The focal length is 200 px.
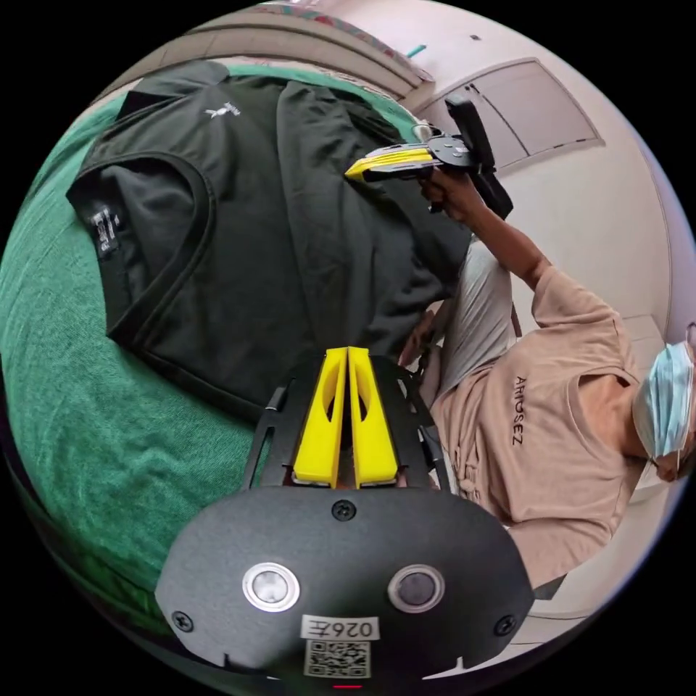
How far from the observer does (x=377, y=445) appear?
7.2 centimetres

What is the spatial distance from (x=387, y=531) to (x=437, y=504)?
0.054 feet

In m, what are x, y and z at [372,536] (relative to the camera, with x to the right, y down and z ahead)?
(0.005, 0.047, 0.040)

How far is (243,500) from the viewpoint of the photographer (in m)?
0.045

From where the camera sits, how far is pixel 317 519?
0.143ft

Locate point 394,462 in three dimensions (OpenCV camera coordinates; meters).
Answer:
(0.015, 0.038, 0.066)

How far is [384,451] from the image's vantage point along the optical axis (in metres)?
0.070

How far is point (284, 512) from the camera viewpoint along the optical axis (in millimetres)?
44

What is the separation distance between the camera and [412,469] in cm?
6.3

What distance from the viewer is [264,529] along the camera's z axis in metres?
0.039

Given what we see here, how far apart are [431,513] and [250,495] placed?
5.2cm

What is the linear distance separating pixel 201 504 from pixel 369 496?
194 millimetres

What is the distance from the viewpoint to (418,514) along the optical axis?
0.146ft

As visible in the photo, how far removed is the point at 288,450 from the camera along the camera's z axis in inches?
2.66

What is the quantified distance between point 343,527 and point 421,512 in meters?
0.022

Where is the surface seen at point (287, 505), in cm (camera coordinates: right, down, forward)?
(-1.8, 4.2, 4.6)
